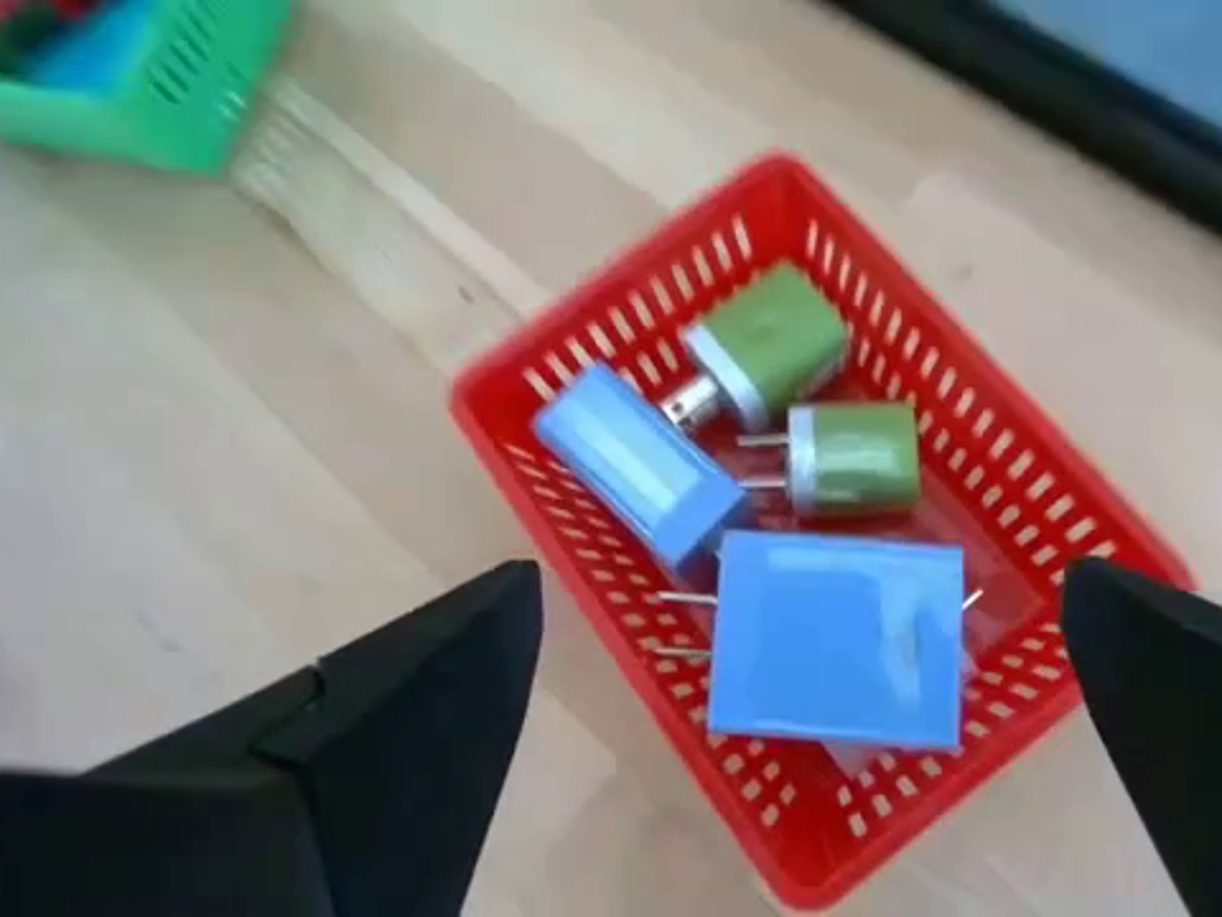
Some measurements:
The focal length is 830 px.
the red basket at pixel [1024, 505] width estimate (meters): 0.11
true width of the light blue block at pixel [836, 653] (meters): 0.05
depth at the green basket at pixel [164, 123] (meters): 0.28
